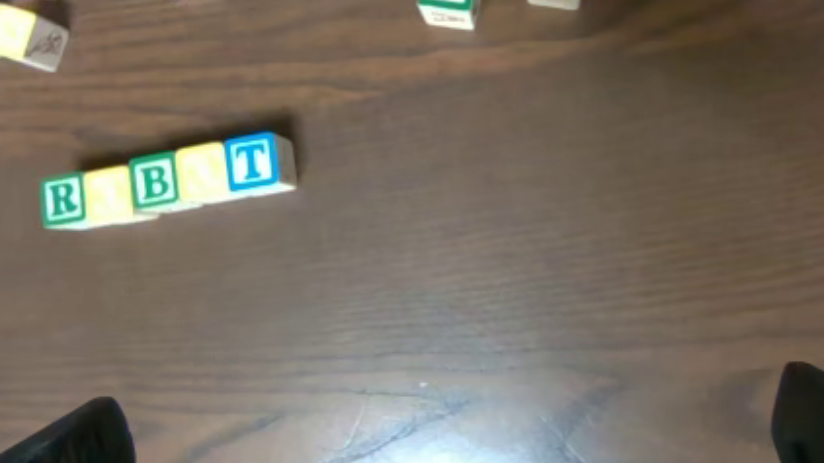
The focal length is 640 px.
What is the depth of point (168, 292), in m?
0.393
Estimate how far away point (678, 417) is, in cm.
34.2
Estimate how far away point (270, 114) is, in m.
0.391
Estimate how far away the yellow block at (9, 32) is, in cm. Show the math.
Actual span ≈ 3.2 cm
Endpoints: (2, 56), (18, 7)
Span in the image = √((18 - 2)² + (56 - 7)²) = 52 px
Depth = focal length · actual span / span in the image = 640 · 3.2 / 52 = 39.4 cm
